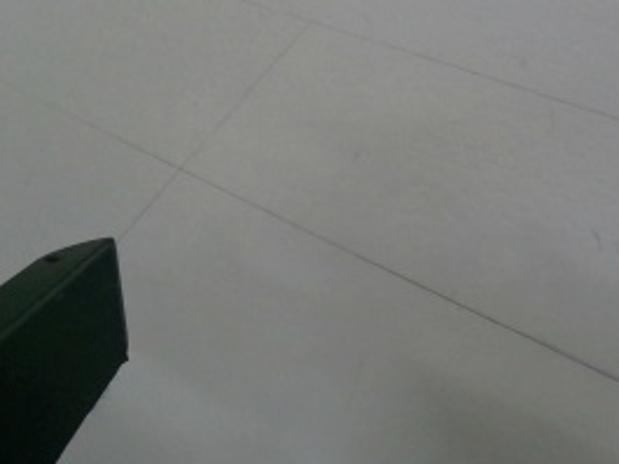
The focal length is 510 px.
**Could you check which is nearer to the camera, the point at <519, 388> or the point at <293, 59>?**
point at <519, 388>

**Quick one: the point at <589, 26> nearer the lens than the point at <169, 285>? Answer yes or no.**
No

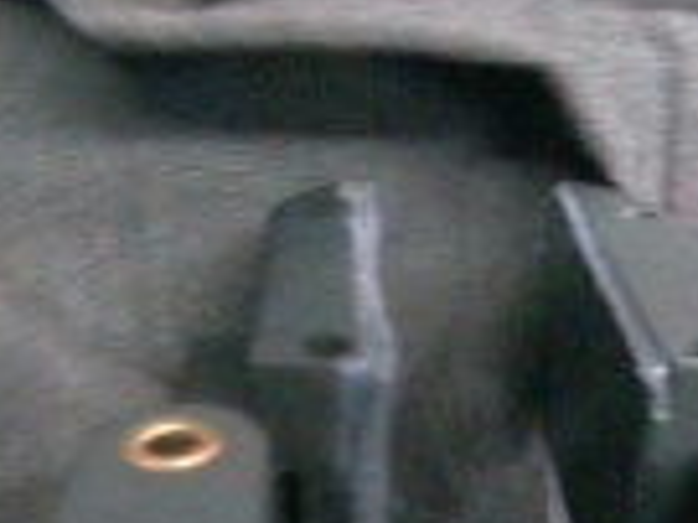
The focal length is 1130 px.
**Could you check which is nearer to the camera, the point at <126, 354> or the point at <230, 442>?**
point at <230, 442>

